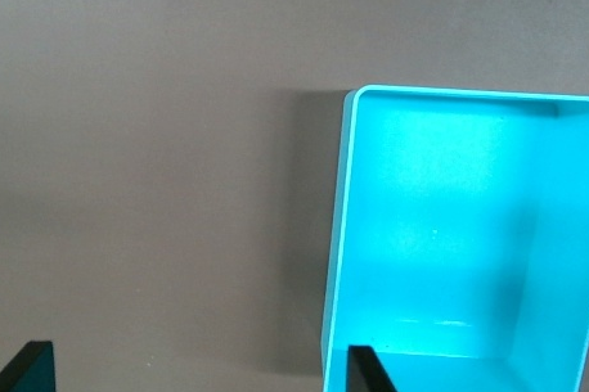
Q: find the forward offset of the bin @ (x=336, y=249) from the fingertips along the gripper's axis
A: 0.313 m ahead.
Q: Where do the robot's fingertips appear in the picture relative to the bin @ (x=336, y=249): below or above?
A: In the picture, the robot's fingertips are below the bin @ (x=336, y=249).
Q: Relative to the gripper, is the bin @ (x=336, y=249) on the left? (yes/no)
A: no
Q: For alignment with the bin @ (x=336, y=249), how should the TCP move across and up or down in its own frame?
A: Move 0.108 m to the right and 0.050 m down.
